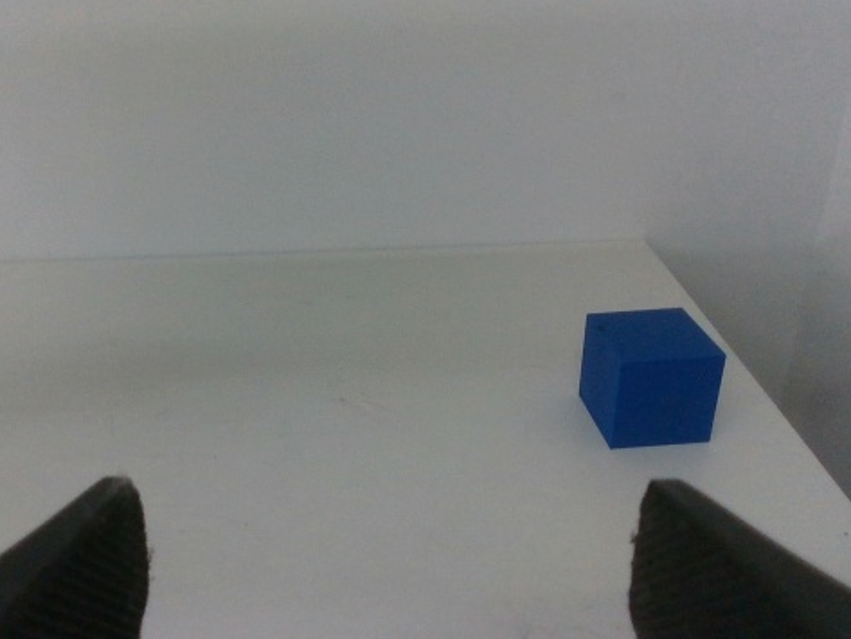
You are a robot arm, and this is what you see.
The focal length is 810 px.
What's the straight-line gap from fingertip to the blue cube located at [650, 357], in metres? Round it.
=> 0.29 metres
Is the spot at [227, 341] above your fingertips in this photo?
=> yes
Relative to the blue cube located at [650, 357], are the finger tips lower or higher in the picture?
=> lower
